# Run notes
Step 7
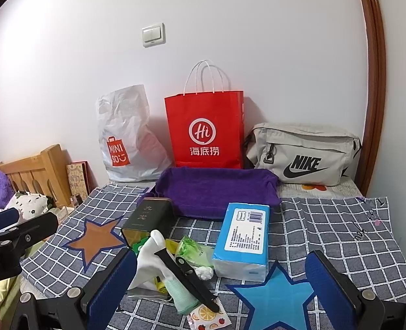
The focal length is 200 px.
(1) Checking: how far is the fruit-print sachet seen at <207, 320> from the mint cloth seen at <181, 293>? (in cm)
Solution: 5.9
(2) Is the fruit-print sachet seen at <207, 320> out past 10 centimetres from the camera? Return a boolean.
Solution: True
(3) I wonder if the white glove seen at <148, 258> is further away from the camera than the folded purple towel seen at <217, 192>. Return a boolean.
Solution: False
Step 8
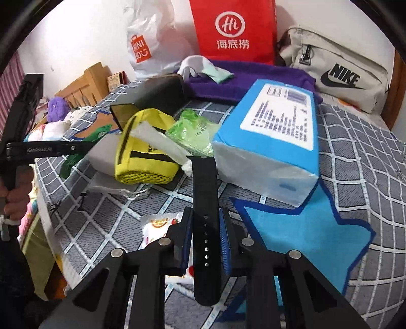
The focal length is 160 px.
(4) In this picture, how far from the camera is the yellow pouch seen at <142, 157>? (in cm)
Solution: 14.7
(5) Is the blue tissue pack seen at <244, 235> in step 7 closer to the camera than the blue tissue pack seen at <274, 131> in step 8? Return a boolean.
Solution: False
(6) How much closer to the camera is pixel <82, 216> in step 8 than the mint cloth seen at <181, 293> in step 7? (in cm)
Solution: 10.7
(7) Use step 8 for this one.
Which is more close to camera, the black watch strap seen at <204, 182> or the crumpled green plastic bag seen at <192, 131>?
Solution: black watch strap
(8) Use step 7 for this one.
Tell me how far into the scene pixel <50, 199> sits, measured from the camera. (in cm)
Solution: 102.3
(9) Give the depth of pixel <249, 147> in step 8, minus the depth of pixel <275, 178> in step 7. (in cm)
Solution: -43.5
